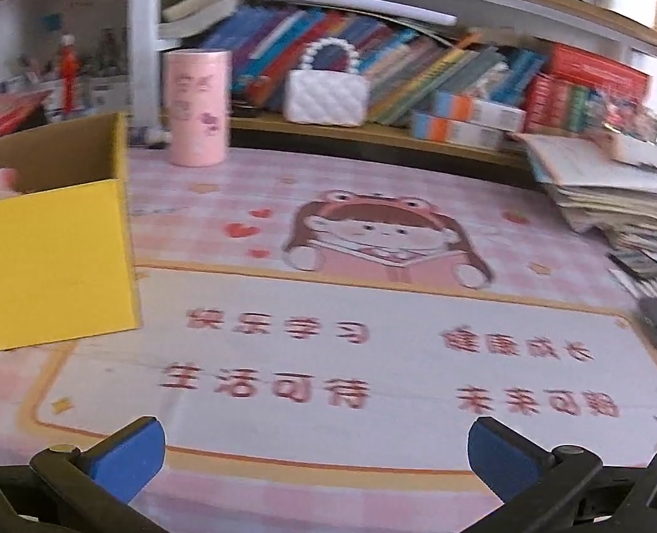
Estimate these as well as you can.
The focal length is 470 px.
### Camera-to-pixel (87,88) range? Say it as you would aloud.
eight hundred twenty-nine millimetres

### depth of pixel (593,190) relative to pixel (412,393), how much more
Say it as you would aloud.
two hundred thirty-two millimetres

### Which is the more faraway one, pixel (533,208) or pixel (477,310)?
pixel (533,208)

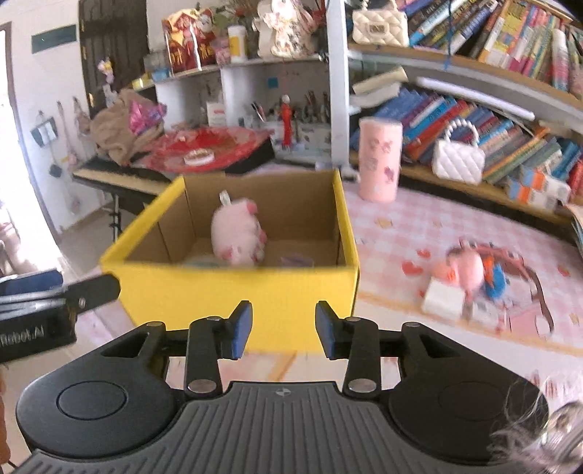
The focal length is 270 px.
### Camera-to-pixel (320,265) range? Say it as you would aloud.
three hundred eighty millimetres

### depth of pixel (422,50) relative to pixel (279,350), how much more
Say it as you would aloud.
one hundred forty-three millimetres

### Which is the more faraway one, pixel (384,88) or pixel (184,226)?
pixel (384,88)

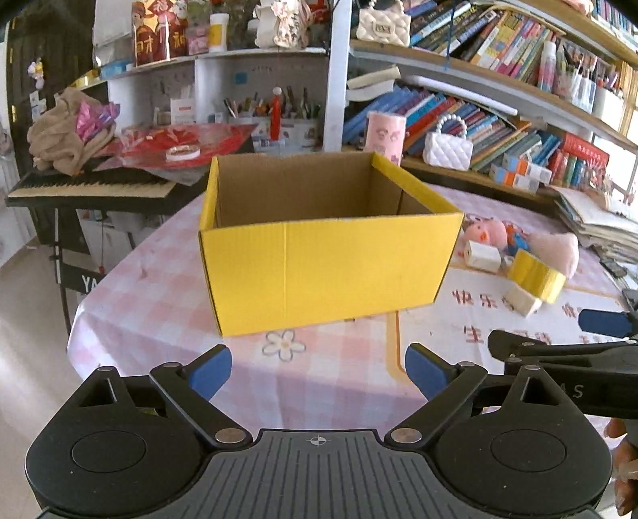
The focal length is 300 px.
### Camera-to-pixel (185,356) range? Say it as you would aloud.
two hundred fifty-nine millimetres

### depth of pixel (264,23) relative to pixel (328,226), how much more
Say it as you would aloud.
two hundred eighty-five millimetres

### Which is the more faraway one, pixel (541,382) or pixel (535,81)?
pixel (535,81)

